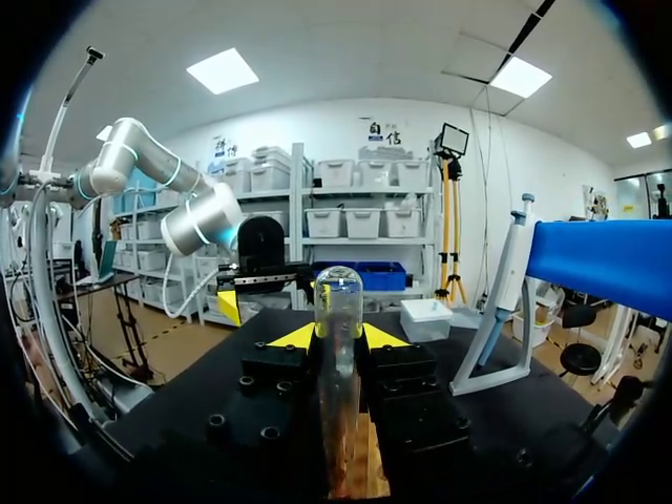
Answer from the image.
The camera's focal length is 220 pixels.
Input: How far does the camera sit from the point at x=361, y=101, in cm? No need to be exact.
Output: 223 centimetres
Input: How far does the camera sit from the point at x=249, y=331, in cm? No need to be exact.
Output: 52 centimetres
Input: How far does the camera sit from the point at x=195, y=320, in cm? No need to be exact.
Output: 208 centimetres
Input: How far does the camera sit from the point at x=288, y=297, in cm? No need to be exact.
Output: 213 centimetres
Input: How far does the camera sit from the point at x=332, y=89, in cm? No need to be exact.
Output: 207 centimetres
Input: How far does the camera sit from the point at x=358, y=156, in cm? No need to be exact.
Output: 227 centimetres
